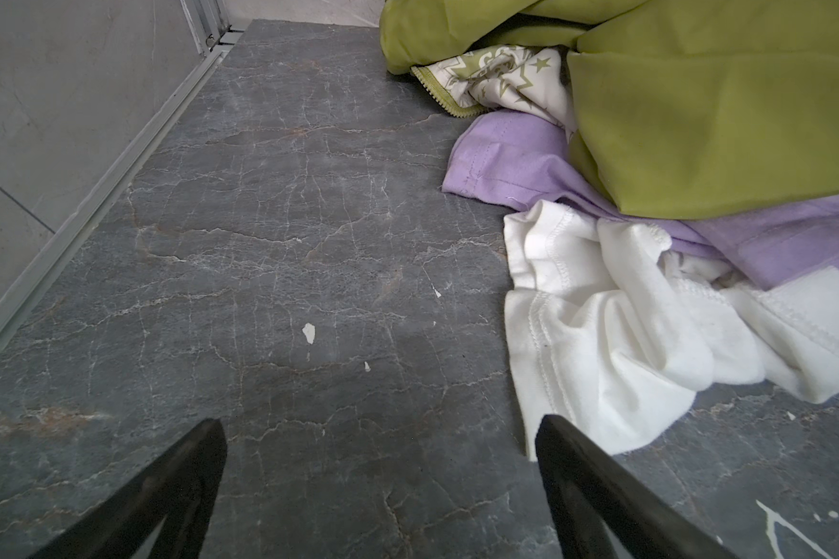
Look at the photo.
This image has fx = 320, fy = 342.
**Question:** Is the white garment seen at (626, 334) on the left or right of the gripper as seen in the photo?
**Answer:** Right

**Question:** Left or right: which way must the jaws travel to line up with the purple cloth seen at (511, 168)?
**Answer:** Right

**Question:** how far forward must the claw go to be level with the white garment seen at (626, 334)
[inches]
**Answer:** 1.9in

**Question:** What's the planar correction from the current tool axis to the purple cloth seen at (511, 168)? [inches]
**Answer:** 3.3in right; 1.8in up

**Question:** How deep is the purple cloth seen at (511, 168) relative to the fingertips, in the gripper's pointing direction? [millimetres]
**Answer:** 139mm

